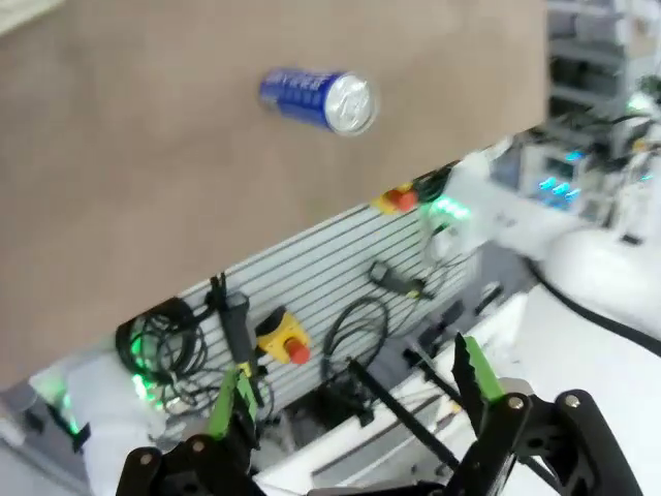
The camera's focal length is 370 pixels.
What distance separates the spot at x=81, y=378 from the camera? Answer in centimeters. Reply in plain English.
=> I'd say 47 centimeters.
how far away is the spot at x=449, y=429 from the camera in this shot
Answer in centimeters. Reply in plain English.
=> The camera is 126 centimeters from the spot at x=449, y=429.
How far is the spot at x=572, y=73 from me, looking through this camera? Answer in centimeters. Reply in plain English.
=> I'd estimate 193 centimeters.
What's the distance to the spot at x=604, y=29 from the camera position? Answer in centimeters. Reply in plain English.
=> Estimated at 204 centimeters.
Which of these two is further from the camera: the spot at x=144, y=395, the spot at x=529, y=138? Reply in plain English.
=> the spot at x=529, y=138
